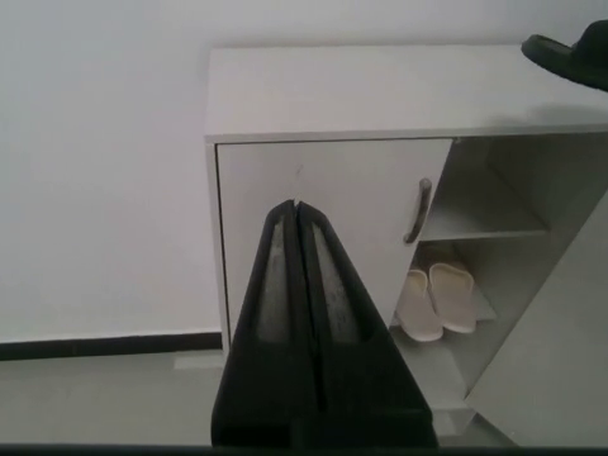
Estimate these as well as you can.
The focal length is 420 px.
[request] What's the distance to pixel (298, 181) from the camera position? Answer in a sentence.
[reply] The distance between the lens and pixel (298, 181) is 0.405 m.
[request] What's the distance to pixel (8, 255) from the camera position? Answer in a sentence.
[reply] The distance between the lens and pixel (8, 255) is 0.742 m.
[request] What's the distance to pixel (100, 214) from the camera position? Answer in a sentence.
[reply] The distance between the lens and pixel (100, 214) is 0.718 m.
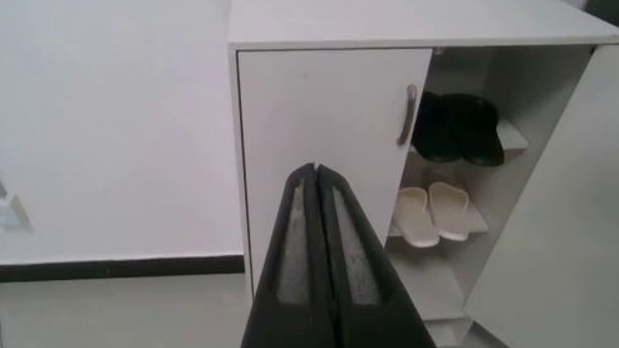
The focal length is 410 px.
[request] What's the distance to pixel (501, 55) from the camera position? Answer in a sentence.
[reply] The distance between the lens and pixel (501, 55) is 0.786 m.
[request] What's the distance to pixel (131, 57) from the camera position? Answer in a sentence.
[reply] The distance between the lens and pixel (131, 57) is 0.724 m.
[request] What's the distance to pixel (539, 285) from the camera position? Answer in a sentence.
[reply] The distance between the lens and pixel (539, 285) is 0.738 m.
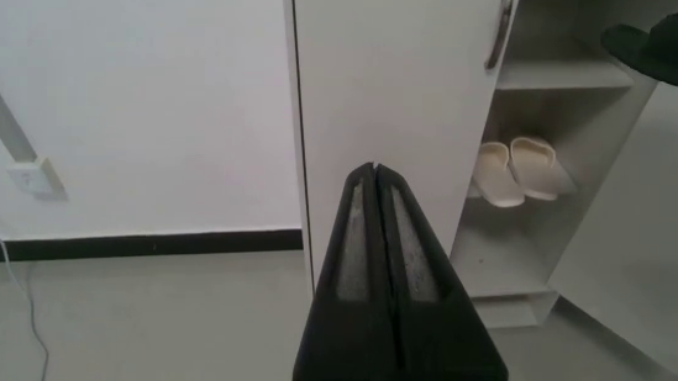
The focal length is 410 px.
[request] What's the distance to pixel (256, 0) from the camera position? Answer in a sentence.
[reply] The distance between the lens and pixel (256, 0) is 0.645 m.
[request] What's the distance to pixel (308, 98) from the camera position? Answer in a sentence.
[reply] The distance between the lens and pixel (308, 98) is 0.456 m.
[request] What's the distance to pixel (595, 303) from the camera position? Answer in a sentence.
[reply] The distance between the lens and pixel (595, 303) is 0.703 m.
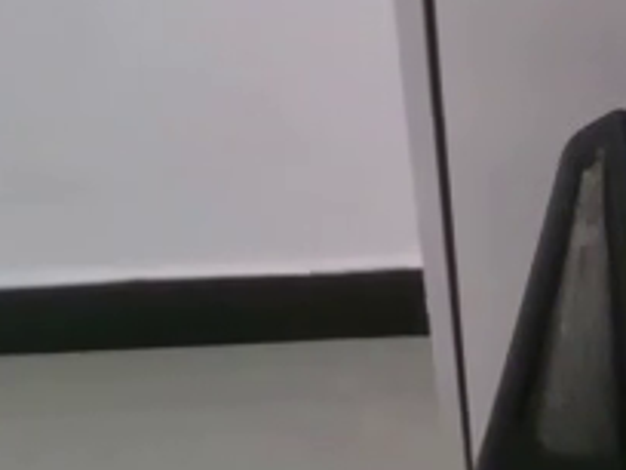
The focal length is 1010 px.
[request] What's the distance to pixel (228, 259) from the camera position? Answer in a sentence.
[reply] The distance between the lens and pixel (228, 259) is 0.745 m.
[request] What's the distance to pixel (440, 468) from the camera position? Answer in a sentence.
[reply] The distance between the lens and pixel (440, 468) is 0.685 m.
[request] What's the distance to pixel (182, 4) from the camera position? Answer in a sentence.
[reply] The distance between the lens and pixel (182, 4) is 0.609 m.
